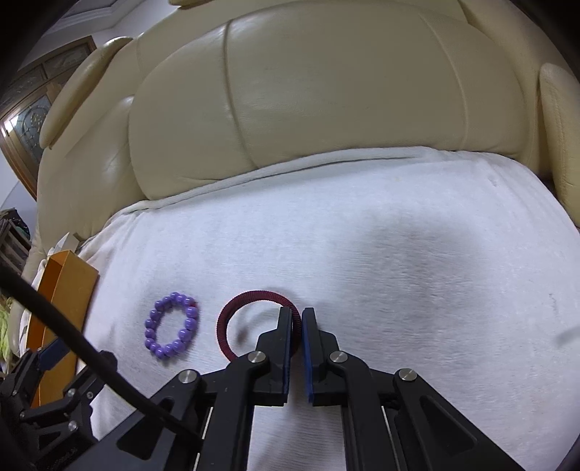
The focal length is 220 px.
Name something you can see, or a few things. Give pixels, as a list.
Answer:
- dark red ring bracelet [231, 308]

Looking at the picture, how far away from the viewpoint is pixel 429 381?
93 mm

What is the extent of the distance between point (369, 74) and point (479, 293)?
230mm

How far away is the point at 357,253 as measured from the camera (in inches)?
5.92

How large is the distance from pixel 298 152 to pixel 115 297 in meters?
0.27

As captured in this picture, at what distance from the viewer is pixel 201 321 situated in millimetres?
146

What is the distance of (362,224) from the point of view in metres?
0.16

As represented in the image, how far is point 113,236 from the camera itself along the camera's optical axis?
28.6cm

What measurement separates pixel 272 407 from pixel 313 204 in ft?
0.52

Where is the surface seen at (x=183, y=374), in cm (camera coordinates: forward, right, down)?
(6.5, -4.0, 4.3)

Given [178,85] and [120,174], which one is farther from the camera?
[120,174]

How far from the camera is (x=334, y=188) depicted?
19.7 cm

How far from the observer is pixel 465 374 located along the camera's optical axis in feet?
0.28

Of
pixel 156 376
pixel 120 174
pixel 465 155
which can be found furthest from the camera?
pixel 120 174

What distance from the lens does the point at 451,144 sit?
196 millimetres

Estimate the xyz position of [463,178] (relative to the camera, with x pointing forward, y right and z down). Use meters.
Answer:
(0.167, 0.170, -0.078)

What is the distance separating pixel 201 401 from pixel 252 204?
0.18 m
